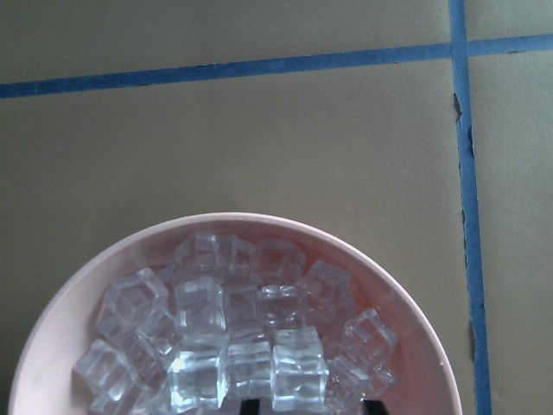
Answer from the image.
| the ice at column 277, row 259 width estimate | 1.2 inches |
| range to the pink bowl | 7.8 inches |
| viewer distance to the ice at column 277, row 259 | 8.7 inches |
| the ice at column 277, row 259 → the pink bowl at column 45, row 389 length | 5.2 inches |
